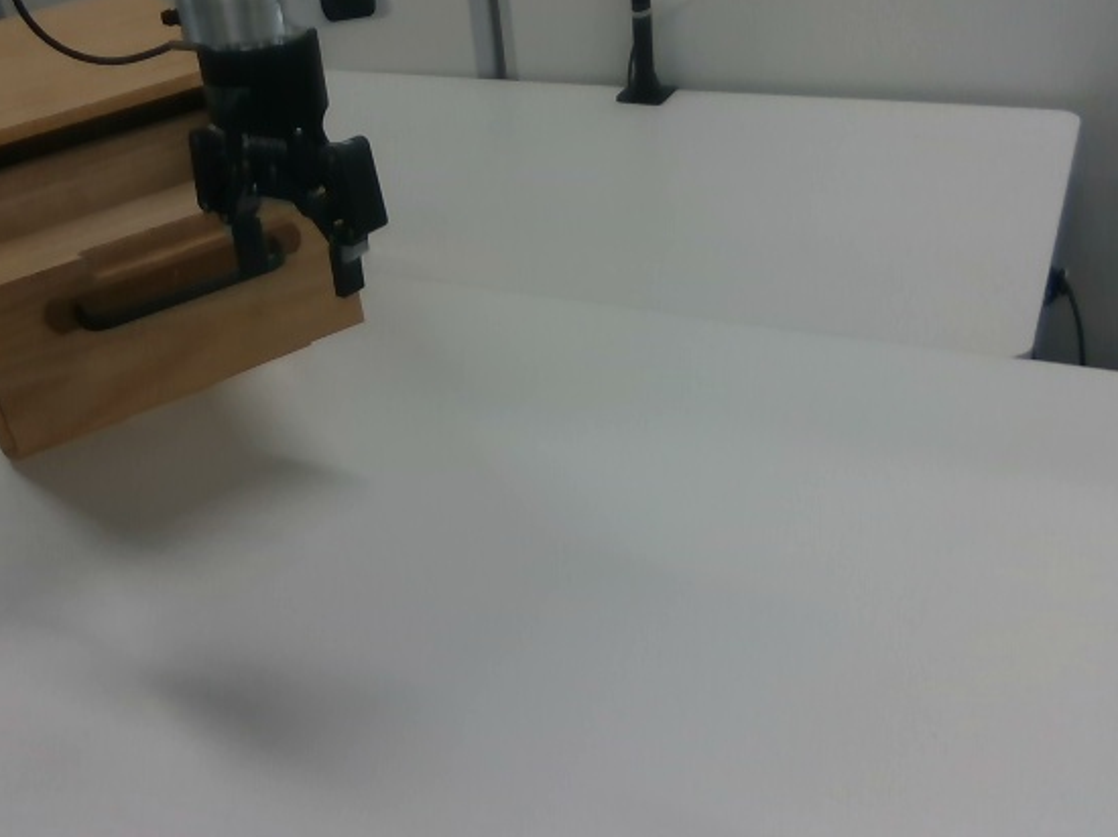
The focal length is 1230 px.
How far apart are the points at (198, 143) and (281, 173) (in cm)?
8.4
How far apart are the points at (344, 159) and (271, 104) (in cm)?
5.5
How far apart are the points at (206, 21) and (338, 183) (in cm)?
12.1
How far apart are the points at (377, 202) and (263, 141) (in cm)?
8.4
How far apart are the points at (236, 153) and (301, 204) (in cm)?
6.5
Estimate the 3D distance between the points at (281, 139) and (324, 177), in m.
0.04
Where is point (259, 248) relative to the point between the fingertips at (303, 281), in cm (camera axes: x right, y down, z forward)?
-3.4, -2.4, 2.1
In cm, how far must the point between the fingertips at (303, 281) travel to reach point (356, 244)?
6.5
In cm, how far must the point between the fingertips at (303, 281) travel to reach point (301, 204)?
7.4
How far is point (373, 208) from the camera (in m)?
0.77
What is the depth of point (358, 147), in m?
0.75
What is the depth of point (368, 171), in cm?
76.1
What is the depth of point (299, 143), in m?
0.76
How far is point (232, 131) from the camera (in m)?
0.75
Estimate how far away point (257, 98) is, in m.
0.74
